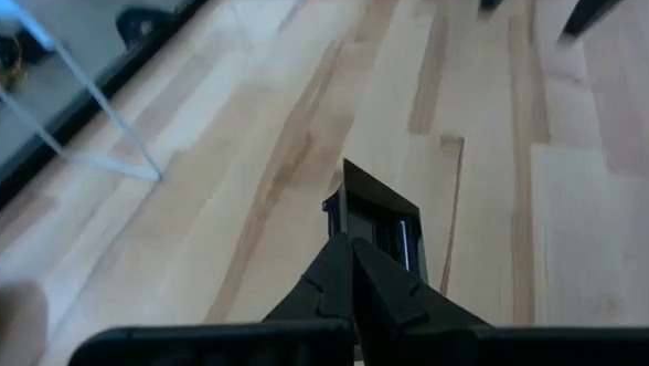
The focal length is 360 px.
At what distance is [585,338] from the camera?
1.41 inches

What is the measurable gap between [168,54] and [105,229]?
249 mm

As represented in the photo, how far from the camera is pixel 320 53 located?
14.58 inches

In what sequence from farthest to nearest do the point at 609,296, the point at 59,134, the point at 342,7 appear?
the point at 342,7 → the point at 59,134 → the point at 609,296

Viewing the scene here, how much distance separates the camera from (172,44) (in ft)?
1.447

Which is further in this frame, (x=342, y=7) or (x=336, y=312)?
(x=342, y=7)

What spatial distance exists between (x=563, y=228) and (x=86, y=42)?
48.8cm

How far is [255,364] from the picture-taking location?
36 millimetres

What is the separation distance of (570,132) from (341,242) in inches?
9.13

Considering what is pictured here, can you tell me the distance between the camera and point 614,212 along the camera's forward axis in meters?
0.208

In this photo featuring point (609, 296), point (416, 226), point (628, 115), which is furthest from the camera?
point (628, 115)

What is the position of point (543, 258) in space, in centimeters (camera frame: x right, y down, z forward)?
(12.2, 4.2, 19.8)

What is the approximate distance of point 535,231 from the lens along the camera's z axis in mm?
209

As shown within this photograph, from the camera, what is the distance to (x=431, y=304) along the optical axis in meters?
0.065

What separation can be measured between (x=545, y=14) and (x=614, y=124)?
0.508 feet

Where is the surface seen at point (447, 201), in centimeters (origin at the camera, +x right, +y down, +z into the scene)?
(8.0, 1.2, 23.2)

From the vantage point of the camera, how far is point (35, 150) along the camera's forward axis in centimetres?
32.2

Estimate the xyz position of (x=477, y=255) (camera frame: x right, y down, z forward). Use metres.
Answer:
(0.088, 0.042, 0.206)

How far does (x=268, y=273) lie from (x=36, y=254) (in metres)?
0.186

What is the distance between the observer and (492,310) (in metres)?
0.186

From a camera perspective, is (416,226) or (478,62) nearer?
(416,226)

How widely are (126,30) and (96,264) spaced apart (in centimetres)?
33.4
